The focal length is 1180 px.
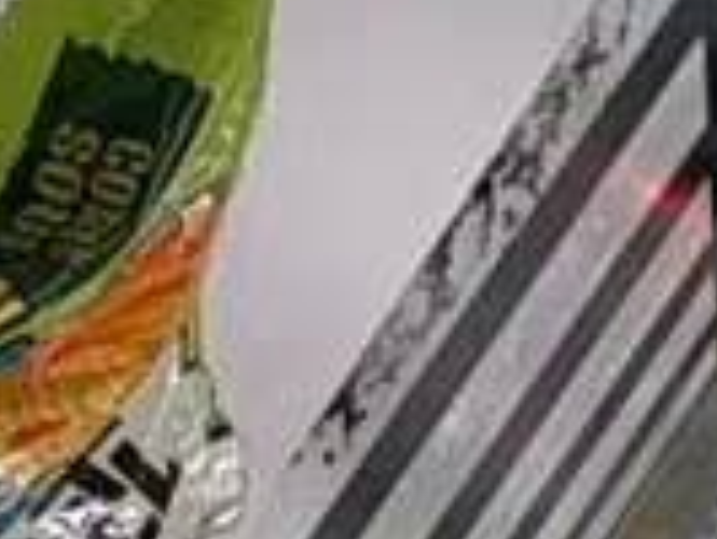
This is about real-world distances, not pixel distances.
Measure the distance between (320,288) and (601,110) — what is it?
2610mm

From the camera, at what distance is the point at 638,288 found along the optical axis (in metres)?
4.26

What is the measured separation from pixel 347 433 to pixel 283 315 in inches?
87.91

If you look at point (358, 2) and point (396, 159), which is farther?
point (396, 159)

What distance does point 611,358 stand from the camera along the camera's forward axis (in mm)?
4429

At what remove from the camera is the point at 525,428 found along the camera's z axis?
12.878 ft

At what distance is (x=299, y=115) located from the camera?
1.579 feet

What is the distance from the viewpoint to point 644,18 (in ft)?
9.81

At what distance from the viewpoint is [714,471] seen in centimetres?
711.1

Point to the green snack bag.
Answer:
(164,282)

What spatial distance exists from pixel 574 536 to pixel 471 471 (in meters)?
1.99

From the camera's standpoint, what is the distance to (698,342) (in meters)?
5.62

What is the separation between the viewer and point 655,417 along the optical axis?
5.72 metres

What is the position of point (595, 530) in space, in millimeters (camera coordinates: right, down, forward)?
(1143, 1288, 5876)

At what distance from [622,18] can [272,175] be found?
99.93 inches

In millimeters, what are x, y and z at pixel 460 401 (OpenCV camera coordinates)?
(273, 368, 3291)
